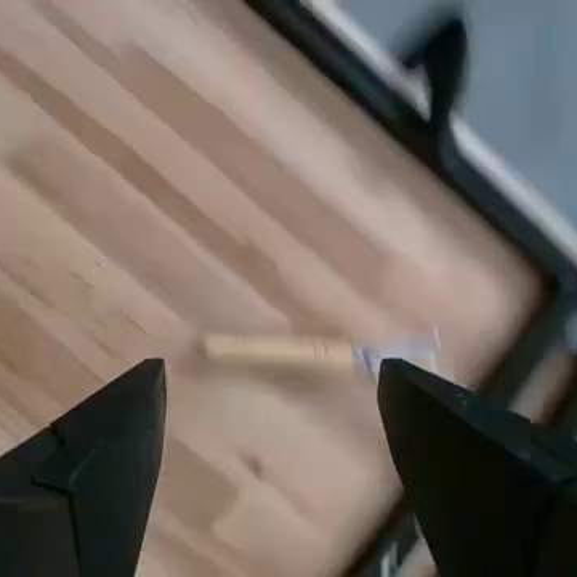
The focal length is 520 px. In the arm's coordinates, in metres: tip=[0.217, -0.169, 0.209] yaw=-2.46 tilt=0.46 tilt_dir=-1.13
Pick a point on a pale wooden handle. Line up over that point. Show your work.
Pale wooden handle: at (298, 353)
Going straight down, the gripper lands at: (207, 346)
Error right in the picture: about 0.059 m
Error up in the picture: about -0.004 m
Picture right, in the arm's axes = (cos(yaw), sin(yaw)) = (cos(-2.46), sin(-2.46)) = (-0.777, -0.630)
Picture up, in the arm's axes = (-sin(yaw), cos(yaw)) = (0.630, -0.777)
Move = error right * picture right + error up * picture up = 0.059 * (-0.777, -0.630) + (-0.004) * (0.630, -0.777) = (-0.048, -0.034) m
Target = tip + move = (0.217, -0.169) + (-0.048, -0.034) = (0.169, -0.203) m
Distance to move = sqrt((-0.048)^2 + (-0.034)^2) = 0.059 m
Already lined up (within 0.02 m)? 0.059 >= 0.02, so no
